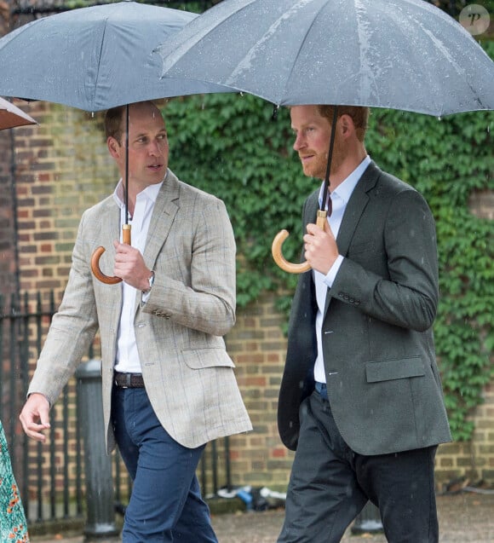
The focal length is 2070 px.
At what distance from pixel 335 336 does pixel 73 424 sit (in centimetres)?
872

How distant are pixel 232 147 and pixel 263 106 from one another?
41 centimetres

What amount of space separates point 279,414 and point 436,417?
0.94 m

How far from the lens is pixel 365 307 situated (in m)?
6.56

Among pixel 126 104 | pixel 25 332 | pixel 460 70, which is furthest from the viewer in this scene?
pixel 25 332

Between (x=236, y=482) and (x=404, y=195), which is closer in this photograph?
(x=404, y=195)

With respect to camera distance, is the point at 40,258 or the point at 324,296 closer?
the point at 324,296

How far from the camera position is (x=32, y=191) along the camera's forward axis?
15.7 metres

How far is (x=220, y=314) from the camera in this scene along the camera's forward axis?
7605 millimetres

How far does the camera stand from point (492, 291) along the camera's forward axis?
1521 centimetres

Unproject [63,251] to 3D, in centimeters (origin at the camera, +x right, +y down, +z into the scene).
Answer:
(-140, -15, 1576)

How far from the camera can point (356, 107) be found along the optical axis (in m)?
6.95

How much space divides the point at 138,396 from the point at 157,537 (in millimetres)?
555

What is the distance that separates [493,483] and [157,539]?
832cm

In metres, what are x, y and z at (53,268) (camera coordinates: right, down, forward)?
(-1.47, -0.02, 15.72)

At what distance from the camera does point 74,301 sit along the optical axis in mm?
8312

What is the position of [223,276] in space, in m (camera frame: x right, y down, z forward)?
(-0.09, 0.02, 7.77)

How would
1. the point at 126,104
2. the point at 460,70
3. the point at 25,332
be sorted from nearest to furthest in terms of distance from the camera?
the point at 460,70
the point at 126,104
the point at 25,332

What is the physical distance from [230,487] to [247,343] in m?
1.10

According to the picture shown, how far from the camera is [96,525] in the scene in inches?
526

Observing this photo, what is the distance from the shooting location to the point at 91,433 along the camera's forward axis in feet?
43.4

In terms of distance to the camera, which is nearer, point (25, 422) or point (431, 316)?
point (431, 316)

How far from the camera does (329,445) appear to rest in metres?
7.03
